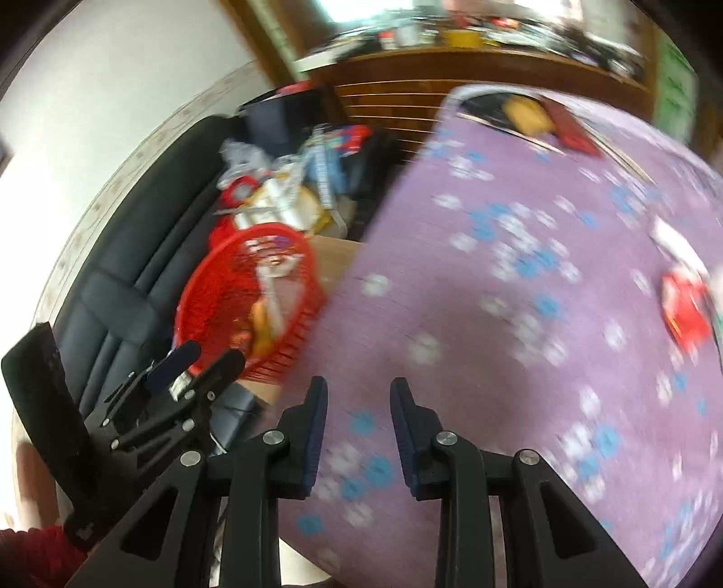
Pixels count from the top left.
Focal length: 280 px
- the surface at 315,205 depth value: 76.2 centimeters
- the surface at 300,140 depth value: 95.7 centimeters
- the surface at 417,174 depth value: 33.5 centimeters
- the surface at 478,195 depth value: 29.0 centimeters
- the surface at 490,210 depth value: 27.5 centimeters
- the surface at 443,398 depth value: 20.8 centimeters
